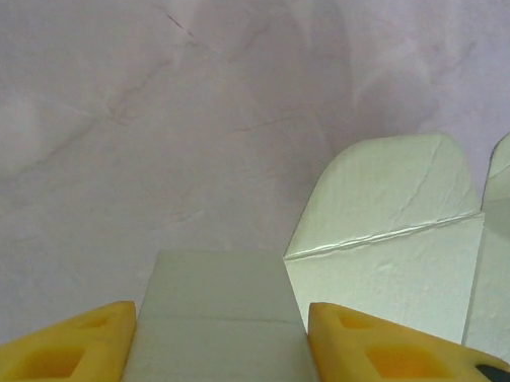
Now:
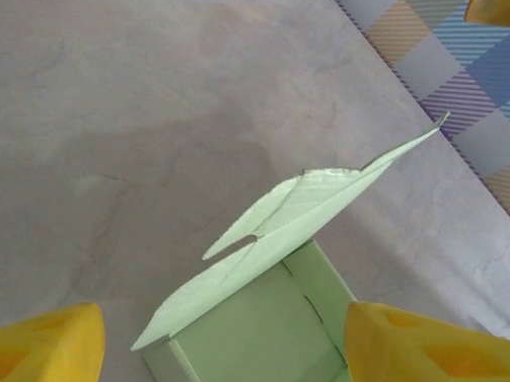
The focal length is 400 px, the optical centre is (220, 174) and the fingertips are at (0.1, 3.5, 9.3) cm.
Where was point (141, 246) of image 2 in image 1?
[172, 122]
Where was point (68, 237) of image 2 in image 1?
[93, 76]
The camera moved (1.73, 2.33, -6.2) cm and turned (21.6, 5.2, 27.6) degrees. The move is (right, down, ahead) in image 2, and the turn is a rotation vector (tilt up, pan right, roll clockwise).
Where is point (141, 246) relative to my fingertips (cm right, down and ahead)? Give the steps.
Same point in image 1: (172, 122)
Lens distortion: small
With the camera's turn undone = (172, 122) rotated by (-21.6, -5.2, -27.6) degrees = (151, 309)
Disparity in y = 309 − 246 = 63 px
Pixels from centre = 309 − 174 = 135 px
Depth = (focal length × move down − pixels from centre × move ahead) ÷ disparity = (400 × 2.33 − 135 × (-6.2)) ÷ 63 = (932 − (-837)) ÷ 63 = 1769 ÷ 63 = 28.1 cm
Right of the camera = (x − centre x) × depth ÷ focal length = (141 − 220) × 28.1 ÷ 400 = -5.5 cm
Down from the camera = (y − centre y) × depth ÷ focal length = (246 − 174) × 28.1 ÷ 400 = 5.1 cm
From the fingertips = (right, down, depth) − fingertips = (-5.5, 5.1, 28.1) − (0.1, 3.5, 9.3) = (-5.6, 1.6, 18.8) cm
Would the fingertips close on that exact spot? no
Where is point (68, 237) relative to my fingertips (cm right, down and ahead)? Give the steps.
Same point in image 1: (93, 76)
Lens distortion: small
With the camera's turn undone = (93, 76) rotated by (-21.6, -5.2, -27.6) degrees = (55, 305)
Disparity in y = 305 − 237 = 68 px
Pixels from centre = 305 − 174 = 131 px
Depth = (focal length × move down − pixels from centre × move ahead) ÷ disparity = (400 × 2.33 − 131 × (-6.2)) ÷ 68 = (932 − (-812.2)) ÷ 68 = 1744.2 ÷ 68 = 25.7 cm
Right of the camera = (x − centre x) × depth ÷ focal length = (68 − 220) × 25.7 ÷ 400 = -9.8 cm
Down from the camera = (y − centre y) × depth ÷ focal length = (237 − 174) × 25.7 ÷ 400 = 4.0 cm
From the fingertips = (right, down, depth) − fingertips = (-9.8, 4.0, 25.7) − (0.1, 3.5, 9.3) = (-9.9, 0.5, 16.4) cm
Would the fingertips close on that exact spot? no
